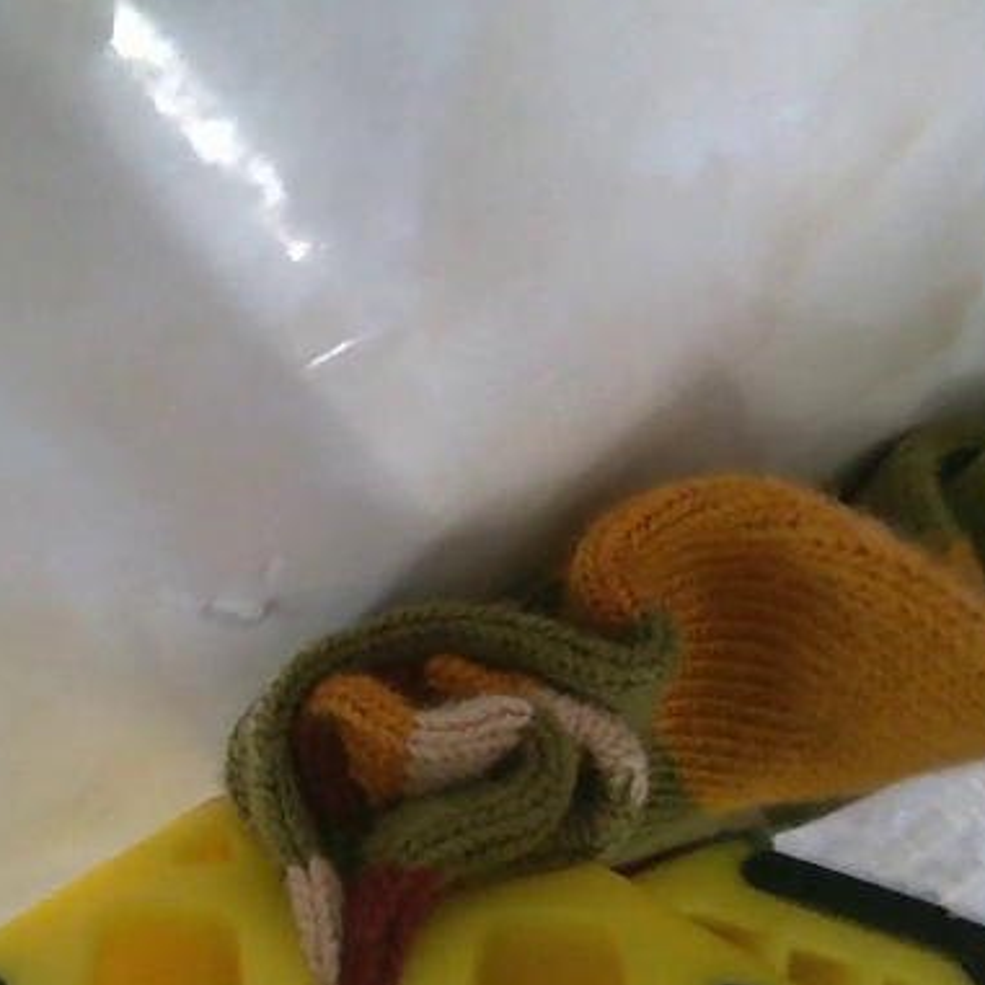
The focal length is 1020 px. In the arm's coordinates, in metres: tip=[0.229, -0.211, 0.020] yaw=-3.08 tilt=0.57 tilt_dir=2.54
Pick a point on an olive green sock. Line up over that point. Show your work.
Olive green sock: at (776, 645)
Going straight down, the gripper lands at: (305, 776)
Error right in the picture ~ 0.039 m
Error up in the picture ~ 0.017 m
Picture right, in the arm's axes = (cos(yaw), sin(yaw)) = (cos(-3.08), sin(-3.08)) = (-0.998, -0.062)
Picture up, in the arm's axes = (-sin(yaw), cos(yaw)) = (0.062, -0.998)
Move = error right * picture right + error up * picture up = 0.039 * (-0.998, -0.062) + 0.017 * (0.062, -0.998) = (-0.038, -0.019) m
Goal = tip + move = (0.229, -0.211) + (-0.038, -0.019) = (0.191, -0.230) m
Length of the move = sqrt((-0.038)**2 + (-0.019)**2) = 0.042 m
Lined up before moving (within 0.02 m)? 0.042 >= 0.02, so no
